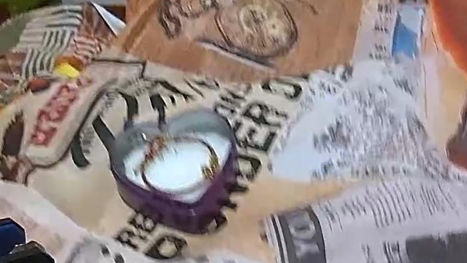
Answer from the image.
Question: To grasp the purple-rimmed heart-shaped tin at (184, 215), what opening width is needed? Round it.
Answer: 4 inches

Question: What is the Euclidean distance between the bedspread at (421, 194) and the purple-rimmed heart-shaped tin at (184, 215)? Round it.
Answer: 7 inches

